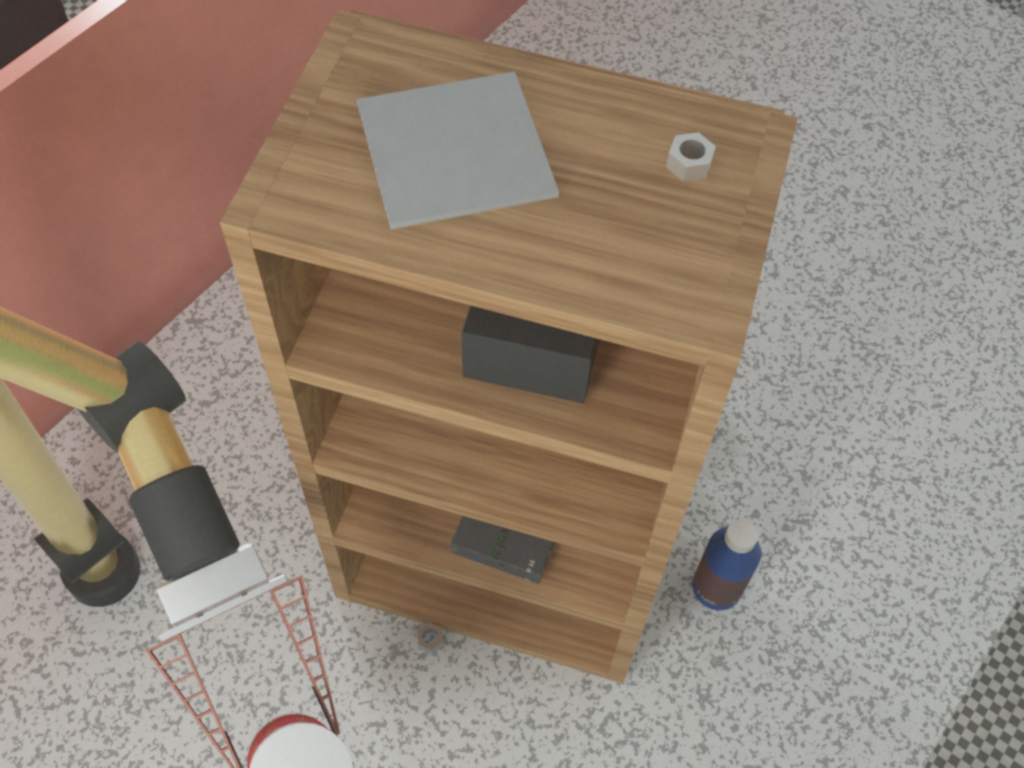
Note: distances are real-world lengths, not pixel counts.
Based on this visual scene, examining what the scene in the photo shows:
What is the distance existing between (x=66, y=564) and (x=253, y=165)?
585 mm

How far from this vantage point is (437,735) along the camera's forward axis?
115.7cm

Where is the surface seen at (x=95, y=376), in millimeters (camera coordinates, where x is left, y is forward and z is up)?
(296, 824, 5)

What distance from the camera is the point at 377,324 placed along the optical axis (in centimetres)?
83.7

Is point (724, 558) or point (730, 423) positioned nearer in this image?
point (724, 558)

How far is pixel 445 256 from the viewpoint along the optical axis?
0.679 m

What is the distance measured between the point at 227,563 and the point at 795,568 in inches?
26.05

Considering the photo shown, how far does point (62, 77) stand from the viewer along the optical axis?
108.0 centimetres

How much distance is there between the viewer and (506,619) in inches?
47.33

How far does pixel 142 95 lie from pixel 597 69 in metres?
0.610

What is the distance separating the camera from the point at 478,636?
1.198m

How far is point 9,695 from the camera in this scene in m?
1.168

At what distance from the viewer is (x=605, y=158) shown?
0.721 m

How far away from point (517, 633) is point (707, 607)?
0.677 ft

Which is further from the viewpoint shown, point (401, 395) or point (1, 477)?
point (1, 477)

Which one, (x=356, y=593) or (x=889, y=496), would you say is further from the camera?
(x=889, y=496)

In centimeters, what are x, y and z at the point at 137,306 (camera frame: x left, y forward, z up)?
(44.2, 136.7, 9.2)
